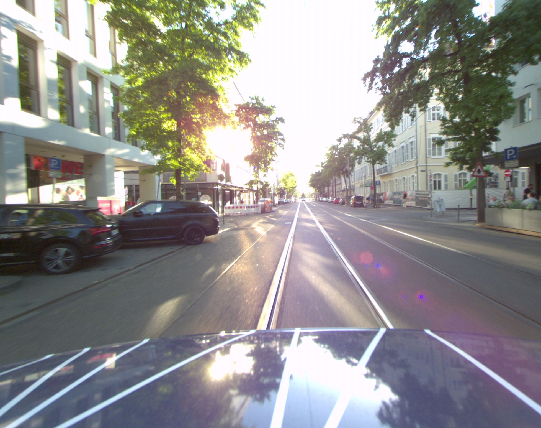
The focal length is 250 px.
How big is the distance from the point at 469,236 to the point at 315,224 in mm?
8357

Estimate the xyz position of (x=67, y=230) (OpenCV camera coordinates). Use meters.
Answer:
(-4.79, 0.38, 6.70)

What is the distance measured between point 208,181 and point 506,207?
2668cm

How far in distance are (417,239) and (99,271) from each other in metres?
10.3

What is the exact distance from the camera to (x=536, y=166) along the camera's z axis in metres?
12.7

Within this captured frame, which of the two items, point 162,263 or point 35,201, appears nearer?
point 162,263

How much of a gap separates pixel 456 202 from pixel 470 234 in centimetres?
1583

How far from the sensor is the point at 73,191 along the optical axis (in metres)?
15.5

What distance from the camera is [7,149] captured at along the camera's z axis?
881 cm

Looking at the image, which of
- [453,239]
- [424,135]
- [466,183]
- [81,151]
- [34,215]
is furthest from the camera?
[424,135]

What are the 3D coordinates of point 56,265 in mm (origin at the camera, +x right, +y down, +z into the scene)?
(-4902, 1178, 6556)

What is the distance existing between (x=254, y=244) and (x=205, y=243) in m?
2.68

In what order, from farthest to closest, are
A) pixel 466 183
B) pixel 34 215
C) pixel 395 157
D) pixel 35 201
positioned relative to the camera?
pixel 395 157 > pixel 466 183 > pixel 35 201 > pixel 34 215

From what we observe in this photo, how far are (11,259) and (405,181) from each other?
34.8 metres

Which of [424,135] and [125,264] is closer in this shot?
[125,264]

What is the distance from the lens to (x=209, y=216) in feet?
34.4

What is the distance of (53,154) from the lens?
12255 millimetres

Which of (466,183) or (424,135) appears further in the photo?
(424,135)

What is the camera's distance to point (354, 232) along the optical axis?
37.7 feet

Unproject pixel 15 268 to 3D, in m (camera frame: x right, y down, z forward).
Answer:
(-5.55, 1.19, 6.32)

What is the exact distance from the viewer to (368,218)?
59.7 ft

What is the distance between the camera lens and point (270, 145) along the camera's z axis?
29.0m

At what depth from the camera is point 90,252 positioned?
6722 millimetres
